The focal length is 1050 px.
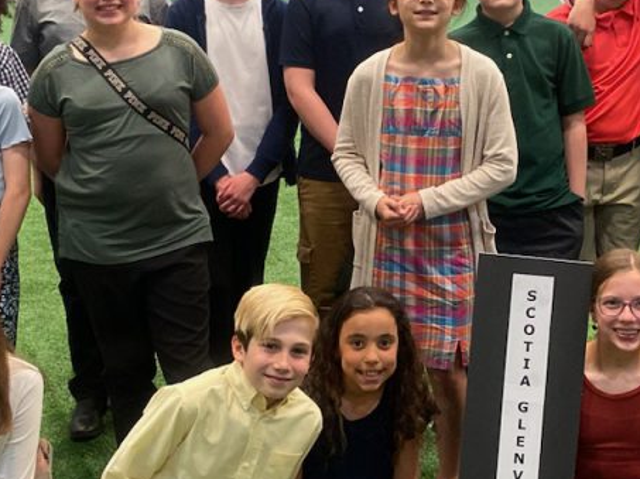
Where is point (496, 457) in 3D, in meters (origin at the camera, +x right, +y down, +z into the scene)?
(0.42, 0.52, 2.52)

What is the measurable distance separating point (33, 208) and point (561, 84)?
439 cm

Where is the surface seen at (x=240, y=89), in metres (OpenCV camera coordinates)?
(-0.25, -0.47, 3.31)

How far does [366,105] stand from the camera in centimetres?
276

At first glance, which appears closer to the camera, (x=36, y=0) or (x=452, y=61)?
(x=452, y=61)

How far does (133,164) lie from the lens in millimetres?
2765

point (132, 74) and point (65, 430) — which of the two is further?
point (65, 430)

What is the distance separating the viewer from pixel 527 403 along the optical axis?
98.5 inches

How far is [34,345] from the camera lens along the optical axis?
4.30m

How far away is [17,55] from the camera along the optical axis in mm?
3242

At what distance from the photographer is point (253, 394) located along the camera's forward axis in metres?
2.33

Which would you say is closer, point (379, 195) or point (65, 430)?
point (379, 195)

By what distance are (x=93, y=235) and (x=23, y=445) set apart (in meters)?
0.61

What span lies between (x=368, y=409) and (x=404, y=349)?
177 mm

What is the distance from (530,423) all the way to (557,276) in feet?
1.17

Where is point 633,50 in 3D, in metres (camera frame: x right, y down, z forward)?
(0.94, -0.57, 3.12)

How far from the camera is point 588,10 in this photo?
3.12 metres

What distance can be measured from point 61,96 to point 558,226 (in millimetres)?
1414

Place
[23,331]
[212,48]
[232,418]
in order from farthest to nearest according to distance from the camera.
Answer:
[23,331], [212,48], [232,418]

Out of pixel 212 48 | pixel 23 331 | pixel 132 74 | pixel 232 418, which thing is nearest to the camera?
pixel 232 418

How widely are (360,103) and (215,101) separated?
426 millimetres

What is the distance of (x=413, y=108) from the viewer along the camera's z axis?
2712mm

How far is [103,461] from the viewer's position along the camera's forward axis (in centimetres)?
339
